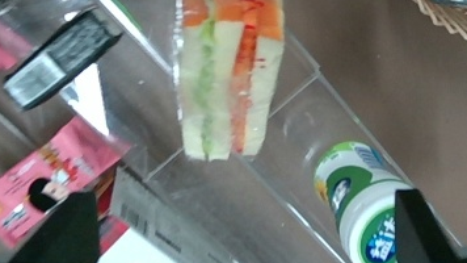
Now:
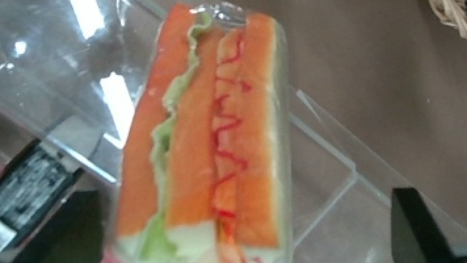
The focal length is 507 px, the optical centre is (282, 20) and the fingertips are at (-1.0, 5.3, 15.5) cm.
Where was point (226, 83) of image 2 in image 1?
out of view
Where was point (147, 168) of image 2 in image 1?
out of view
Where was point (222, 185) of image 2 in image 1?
[247, 12]
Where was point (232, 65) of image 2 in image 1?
out of view
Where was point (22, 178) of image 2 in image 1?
[76, 33]
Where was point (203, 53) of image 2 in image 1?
out of view
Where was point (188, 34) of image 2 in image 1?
out of view
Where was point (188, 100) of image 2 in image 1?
out of view
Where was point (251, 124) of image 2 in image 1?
out of view
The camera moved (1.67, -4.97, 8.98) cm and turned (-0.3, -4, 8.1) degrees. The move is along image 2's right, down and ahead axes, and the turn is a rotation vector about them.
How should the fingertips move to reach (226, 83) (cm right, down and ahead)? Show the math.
In image 1: out of view, so can't triangulate
Depth ≈ 15.8 cm
Right of the camera = (x − centre x) × depth ÷ focal length = (226 − 282) × 15.8 ÷ 507 = -1.7 cm
Down from the camera = (y − centre y) × depth ÷ focal length = (83 − 20) × 15.8 ÷ 507 = 2.0 cm
Offset = (right, down, depth) − fingertips = (-1.7, 2.0, 15.8) − (-1.0, 5.3, 15.5) = (-0.7, -3.3, 0.3) cm
If I closed now, would that point be between the fingertips? no
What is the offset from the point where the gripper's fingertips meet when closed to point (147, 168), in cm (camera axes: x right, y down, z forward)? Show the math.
In image 1: out of view, so can't triangulate
Depth ≈ 14.2 cm
Right of the camera = (x − centre x) × depth ÷ focal length = (147 − 282) × 14.2 ÷ 507 = -3.8 cm
Down from the camera = (y − centre y) × depth ÷ focal length = (168 − 20) × 14.2 ÷ 507 = 4.1 cm
Offset = (right, down, depth) − fingertips = (-3.8, 4.1, 14.2) − (-1.0, 5.3, 15.5) = (-2.8, -1.2, -1.3) cm
If I closed now, would that point be between the fingertips? maybe
